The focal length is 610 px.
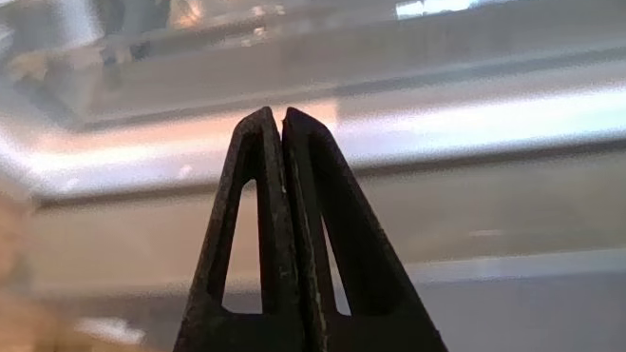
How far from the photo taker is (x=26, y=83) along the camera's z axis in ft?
1.083

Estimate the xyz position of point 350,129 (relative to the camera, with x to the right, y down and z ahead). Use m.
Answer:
(0.019, -0.027, 0.365)

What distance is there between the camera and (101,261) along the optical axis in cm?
39.5

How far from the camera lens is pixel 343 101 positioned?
359 mm

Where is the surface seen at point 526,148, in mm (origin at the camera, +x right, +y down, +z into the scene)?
(120, -16, 377)

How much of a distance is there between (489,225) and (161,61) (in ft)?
0.675

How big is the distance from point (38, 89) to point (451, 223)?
0.820 feet

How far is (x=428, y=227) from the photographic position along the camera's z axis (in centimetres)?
37.2

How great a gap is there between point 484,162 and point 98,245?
0.249 meters

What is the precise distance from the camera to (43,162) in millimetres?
385

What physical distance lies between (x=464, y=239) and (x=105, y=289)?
22.4cm

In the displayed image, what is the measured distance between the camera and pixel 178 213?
15.68 inches

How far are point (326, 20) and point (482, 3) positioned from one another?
75 millimetres

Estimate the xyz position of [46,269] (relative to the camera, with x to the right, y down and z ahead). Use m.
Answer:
(-0.181, 0.063, 0.398)

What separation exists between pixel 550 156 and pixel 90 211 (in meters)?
0.291

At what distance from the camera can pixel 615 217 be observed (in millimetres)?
360

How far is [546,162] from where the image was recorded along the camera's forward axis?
1.232 ft

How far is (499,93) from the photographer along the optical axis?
0.348 meters
